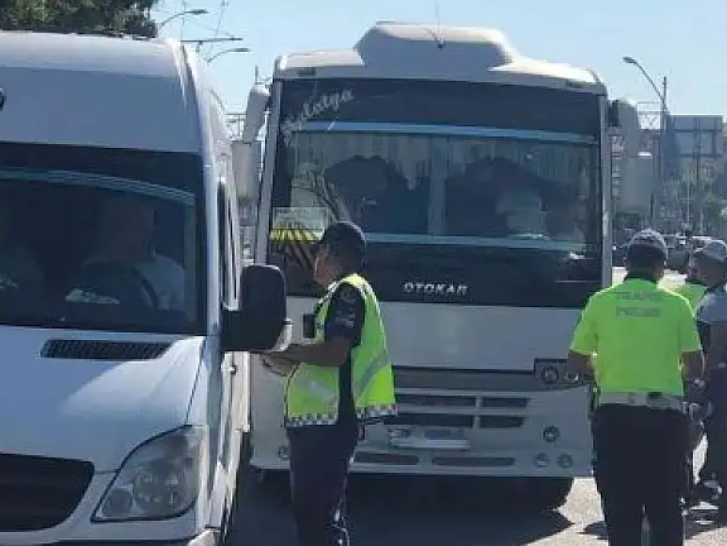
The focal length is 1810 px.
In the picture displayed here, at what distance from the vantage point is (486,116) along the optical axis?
38.6ft

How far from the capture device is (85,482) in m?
5.89

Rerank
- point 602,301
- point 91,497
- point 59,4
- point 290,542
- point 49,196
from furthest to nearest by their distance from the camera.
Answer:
point 59,4
point 290,542
point 602,301
point 49,196
point 91,497

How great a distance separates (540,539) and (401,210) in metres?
2.24

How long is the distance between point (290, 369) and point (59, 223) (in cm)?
150

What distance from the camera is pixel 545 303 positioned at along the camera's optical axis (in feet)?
37.2

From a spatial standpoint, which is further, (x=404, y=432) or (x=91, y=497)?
(x=404, y=432)

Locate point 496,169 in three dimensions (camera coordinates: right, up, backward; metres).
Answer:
(0.85, 0.66, -11.68)

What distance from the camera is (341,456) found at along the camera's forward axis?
771 centimetres

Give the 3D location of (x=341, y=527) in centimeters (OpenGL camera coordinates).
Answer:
(-10, -110, -783)

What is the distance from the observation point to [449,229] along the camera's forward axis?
11541 mm

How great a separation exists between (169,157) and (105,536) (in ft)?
6.03

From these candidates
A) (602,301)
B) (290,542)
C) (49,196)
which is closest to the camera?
(49,196)

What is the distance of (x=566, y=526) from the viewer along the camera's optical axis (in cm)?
1169

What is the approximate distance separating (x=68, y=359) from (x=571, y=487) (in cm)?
685

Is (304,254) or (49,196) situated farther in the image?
(304,254)

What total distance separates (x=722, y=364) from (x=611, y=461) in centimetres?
364

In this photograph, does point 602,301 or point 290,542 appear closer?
point 602,301

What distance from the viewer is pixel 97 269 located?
22.5ft

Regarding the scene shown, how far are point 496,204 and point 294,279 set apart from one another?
1.40m

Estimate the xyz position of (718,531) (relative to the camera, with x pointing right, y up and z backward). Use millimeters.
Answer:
(2228, -1621, -11492)

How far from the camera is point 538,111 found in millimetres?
11802

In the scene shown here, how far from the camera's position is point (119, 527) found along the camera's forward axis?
5908 millimetres
